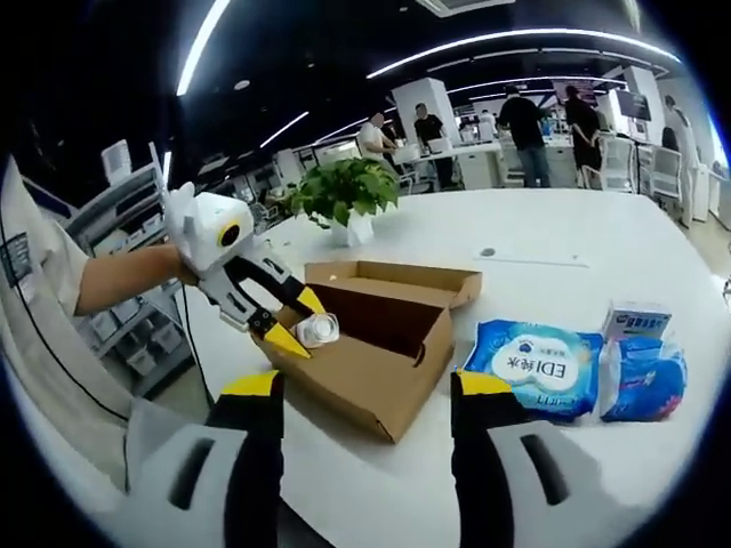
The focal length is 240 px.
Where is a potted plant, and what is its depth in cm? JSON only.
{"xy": [344, 193], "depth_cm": 70.3}
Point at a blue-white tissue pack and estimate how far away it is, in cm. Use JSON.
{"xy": [549, 364], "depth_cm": 19.6}
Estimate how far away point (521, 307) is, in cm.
33.3
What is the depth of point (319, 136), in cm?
536.9
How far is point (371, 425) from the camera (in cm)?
21.2
